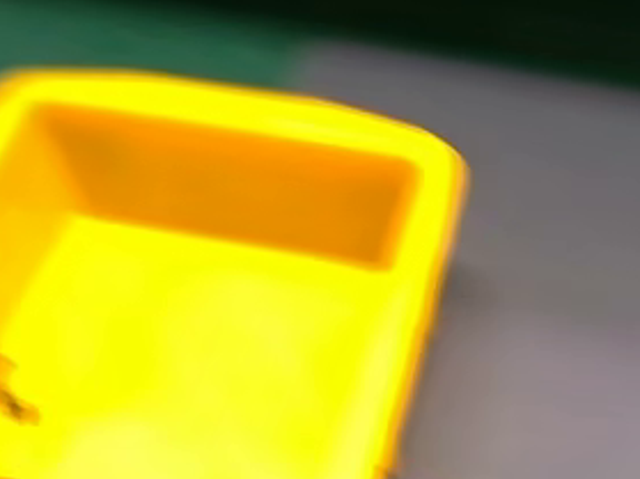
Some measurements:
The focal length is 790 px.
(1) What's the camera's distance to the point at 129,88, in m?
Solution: 0.26 m
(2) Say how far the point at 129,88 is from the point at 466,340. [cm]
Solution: 13 cm
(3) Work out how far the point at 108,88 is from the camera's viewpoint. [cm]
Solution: 27 cm
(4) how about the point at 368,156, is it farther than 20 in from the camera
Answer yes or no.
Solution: no
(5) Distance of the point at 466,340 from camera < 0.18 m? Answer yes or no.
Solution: no
